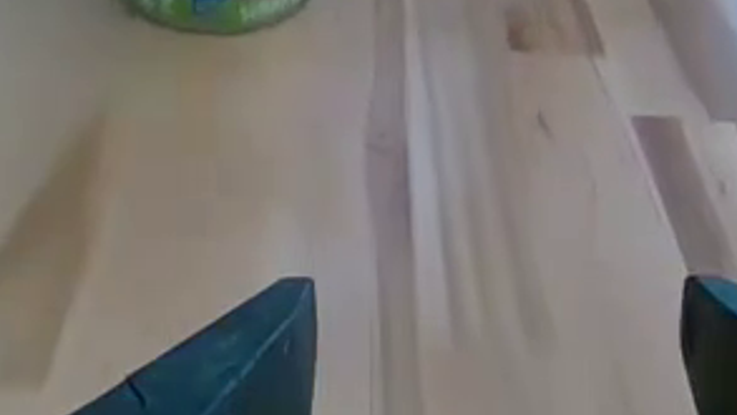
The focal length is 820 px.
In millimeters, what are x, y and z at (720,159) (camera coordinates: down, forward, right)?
(-18, 299, 133)

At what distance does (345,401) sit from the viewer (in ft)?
0.699

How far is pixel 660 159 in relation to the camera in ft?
0.972

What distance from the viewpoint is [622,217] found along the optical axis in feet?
0.890

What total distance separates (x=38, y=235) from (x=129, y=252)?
2.7 cm

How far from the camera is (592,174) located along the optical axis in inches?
11.24

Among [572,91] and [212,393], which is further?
[572,91]

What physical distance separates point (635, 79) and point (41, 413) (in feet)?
0.826

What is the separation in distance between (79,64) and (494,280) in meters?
0.177

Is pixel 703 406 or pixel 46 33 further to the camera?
pixel 46 33

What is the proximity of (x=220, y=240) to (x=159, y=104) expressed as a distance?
73mm

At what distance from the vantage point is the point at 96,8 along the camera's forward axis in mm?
342

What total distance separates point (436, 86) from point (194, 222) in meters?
0.115

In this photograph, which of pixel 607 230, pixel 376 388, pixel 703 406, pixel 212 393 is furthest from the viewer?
pixel 607 230

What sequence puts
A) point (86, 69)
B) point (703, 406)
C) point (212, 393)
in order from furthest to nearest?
point (86, 69) > point (703, 406) > point (212, 393)

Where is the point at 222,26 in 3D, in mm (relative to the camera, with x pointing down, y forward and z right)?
(-73, 330, -57)

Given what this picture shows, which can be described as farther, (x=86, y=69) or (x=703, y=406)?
(x=86, y=69)

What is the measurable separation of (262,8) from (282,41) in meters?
0.015

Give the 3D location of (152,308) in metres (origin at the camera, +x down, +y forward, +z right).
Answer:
(0.027, 0.231, -0.058)

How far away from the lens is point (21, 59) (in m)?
0.311

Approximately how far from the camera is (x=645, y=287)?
0.249 m

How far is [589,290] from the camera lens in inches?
9.69

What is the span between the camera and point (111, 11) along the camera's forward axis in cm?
34.1
